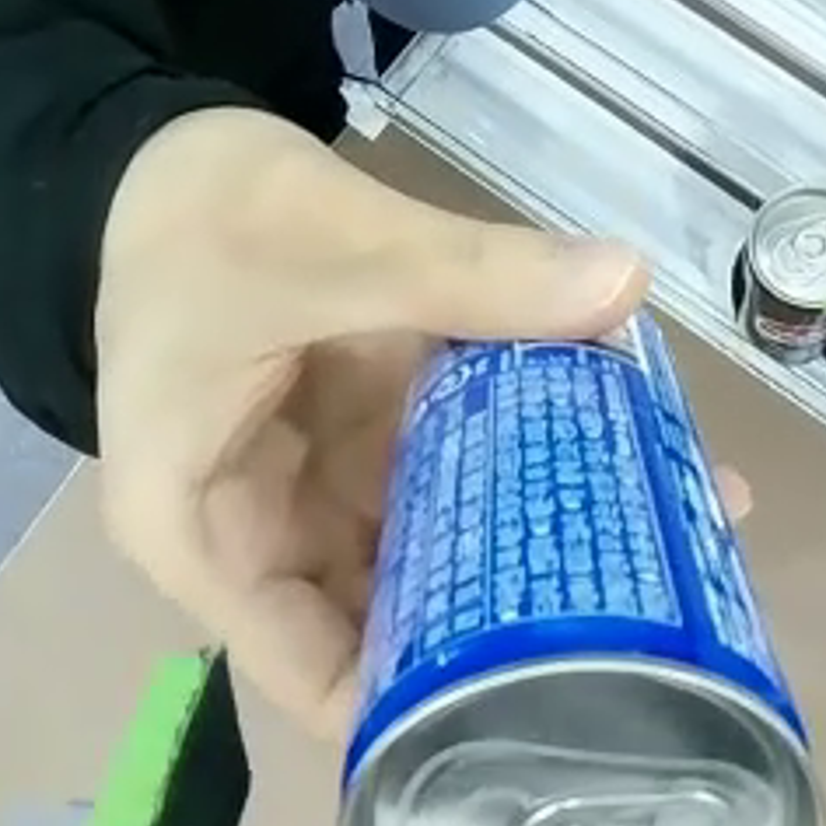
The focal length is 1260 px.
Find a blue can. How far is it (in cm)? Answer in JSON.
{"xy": [565, 659], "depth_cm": 11.8}
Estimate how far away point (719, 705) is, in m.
0.120
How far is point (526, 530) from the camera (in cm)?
14.0
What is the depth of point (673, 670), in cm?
11.9
